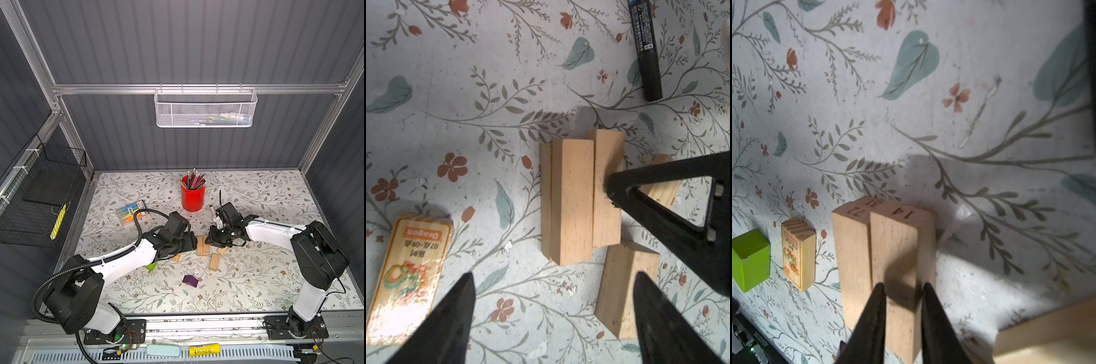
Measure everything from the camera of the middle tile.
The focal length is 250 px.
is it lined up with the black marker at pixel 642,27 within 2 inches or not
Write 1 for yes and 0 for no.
0

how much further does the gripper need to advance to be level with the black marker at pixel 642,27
6.5 inches.

